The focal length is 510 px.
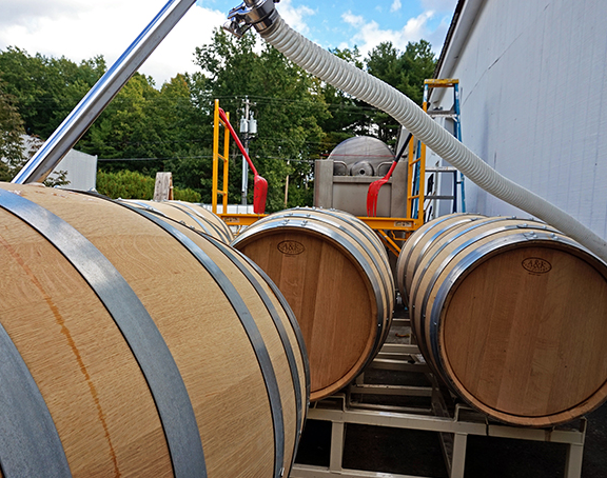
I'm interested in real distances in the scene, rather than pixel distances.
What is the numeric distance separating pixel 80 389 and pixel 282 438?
0.67 m

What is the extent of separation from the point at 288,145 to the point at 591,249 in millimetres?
31219

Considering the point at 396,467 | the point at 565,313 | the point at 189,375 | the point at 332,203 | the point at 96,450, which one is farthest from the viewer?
the point at 332,203

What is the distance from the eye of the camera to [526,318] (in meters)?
2.86

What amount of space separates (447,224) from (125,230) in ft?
11.7

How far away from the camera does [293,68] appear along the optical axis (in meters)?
35.7

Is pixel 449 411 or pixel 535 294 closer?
pixel 535 294

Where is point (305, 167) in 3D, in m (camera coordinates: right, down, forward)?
(0.10, -5.53, 39.51)

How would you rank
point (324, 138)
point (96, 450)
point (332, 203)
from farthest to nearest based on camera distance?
point (324, 138)
point (332, 203)
point (96, 450)

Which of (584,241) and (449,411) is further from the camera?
(449,411)

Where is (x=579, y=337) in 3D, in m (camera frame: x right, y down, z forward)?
(1.49, 0.53, 2.81)

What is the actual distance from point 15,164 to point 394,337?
15.1 meters

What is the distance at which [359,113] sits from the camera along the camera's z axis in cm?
4126

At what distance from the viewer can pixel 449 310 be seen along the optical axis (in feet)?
9.54

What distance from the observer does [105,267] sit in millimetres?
1015

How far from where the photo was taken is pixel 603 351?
110 inches

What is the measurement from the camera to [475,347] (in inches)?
114

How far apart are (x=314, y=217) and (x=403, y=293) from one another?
6.05 ft

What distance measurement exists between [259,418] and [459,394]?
193cm

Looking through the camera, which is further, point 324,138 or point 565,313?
point 324,138

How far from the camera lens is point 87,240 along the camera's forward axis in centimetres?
105

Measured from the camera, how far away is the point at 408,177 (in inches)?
343

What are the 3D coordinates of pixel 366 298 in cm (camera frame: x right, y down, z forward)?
(37, 36, 305)
